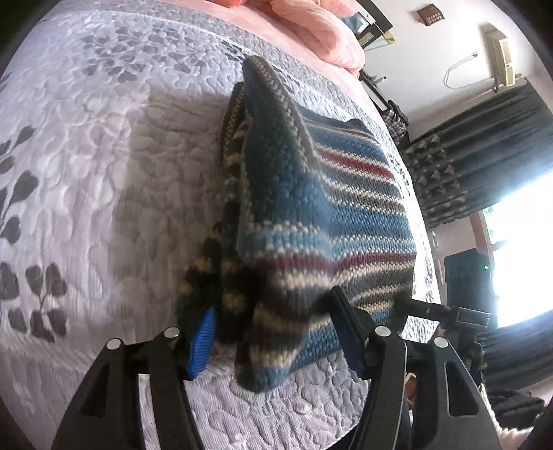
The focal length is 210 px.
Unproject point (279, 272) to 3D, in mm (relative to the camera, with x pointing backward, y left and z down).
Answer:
(-100, -1, 18)

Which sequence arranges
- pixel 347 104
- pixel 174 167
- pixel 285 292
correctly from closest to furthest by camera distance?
pixel 285 292 < pixel 174 167 < pixel 347 104

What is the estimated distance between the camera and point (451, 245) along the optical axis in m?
1.638

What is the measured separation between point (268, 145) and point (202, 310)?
0.318 ft

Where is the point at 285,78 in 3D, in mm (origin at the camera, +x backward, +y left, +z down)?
(-343, -18, -318)

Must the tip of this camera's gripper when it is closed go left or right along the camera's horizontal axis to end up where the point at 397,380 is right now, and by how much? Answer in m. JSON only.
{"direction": "right", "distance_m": 0.039}

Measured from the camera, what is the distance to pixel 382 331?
0.073m

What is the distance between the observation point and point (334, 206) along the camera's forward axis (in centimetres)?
16.5

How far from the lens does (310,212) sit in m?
0.114

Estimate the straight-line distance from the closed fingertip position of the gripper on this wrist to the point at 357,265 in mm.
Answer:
80

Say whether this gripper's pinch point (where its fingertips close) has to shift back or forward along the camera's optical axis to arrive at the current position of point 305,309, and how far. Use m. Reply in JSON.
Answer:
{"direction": "back", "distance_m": 0.024}

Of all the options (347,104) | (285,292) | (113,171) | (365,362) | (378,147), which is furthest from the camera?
(347,104)

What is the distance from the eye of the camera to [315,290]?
111 mm

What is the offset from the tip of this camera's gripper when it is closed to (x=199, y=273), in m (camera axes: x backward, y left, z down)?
(-0.003, 0.051, -0.009)

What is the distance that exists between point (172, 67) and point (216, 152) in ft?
0.491

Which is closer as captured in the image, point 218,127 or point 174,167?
point 174,167

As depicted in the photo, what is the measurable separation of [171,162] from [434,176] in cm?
262.9

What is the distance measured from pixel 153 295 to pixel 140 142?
0.415ft

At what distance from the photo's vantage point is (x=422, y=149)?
199.3 centimetres

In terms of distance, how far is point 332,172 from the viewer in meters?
0.180

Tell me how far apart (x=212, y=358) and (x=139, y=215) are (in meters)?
0.121

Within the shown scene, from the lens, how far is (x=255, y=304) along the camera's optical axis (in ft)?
0.371

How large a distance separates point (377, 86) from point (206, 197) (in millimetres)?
2367

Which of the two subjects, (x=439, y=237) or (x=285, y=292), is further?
(x=439, y=237)

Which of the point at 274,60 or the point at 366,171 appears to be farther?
the point at 274,60

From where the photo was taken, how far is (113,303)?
104 mm

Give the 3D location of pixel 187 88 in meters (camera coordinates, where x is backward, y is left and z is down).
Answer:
(-0.188, 0.104, -0.171)
